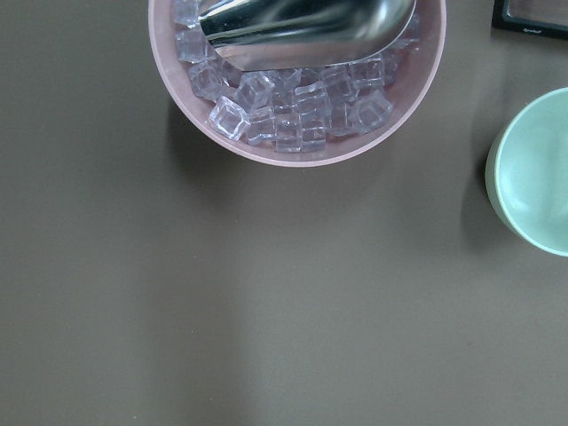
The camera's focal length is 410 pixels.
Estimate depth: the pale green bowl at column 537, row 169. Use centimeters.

37.2 cm.

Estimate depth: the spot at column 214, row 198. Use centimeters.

37.2 cm.

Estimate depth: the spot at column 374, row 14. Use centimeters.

26.9 cm.

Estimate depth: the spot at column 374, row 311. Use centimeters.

37.8 cm.

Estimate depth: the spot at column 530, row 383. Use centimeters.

38.4 cm.

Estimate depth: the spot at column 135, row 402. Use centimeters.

37.5 cm.

